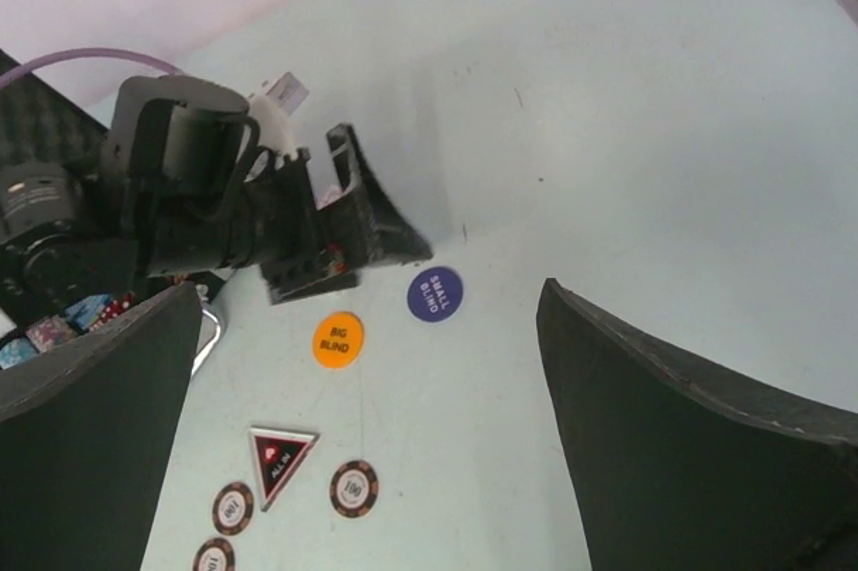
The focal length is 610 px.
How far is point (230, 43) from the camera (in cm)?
82.8
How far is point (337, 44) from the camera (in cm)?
71.6
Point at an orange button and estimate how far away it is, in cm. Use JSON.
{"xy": [339, 332], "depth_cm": 52.4}
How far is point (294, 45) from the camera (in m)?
0.755
